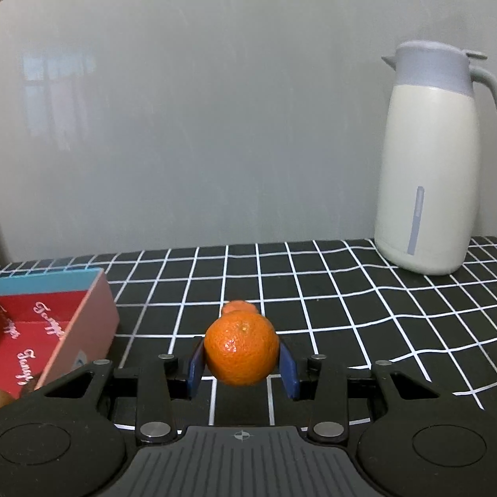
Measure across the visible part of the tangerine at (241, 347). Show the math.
Real span ≈ 3.5 cm
Opposite edges: (241, 310), (241, 385)
Apparent span = 385 - 310 = 75 px
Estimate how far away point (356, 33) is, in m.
0.273
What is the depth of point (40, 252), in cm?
45.1
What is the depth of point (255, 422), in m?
0.170
